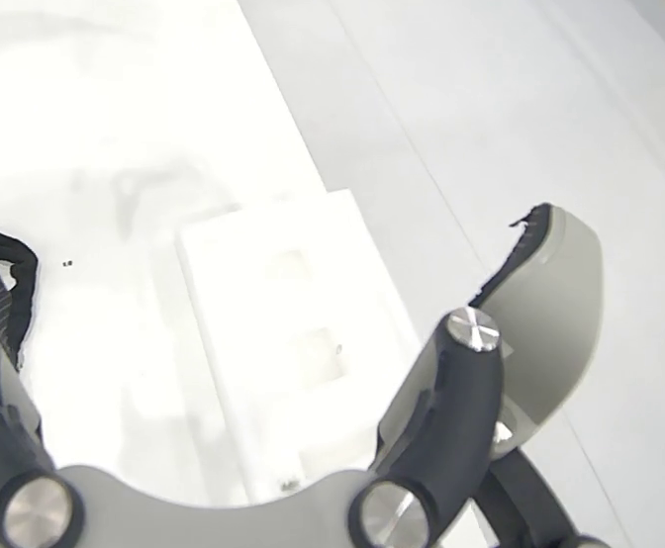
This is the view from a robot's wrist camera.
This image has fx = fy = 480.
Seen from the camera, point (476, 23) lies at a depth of 1.7 m.
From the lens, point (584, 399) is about 1.3 m away.
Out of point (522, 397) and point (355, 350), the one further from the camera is point (355, 350).
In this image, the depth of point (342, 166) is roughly 1.3 m.
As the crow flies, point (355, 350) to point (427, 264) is 0.8 m.
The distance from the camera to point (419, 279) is 1.3 m.
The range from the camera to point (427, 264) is 1.3 m.
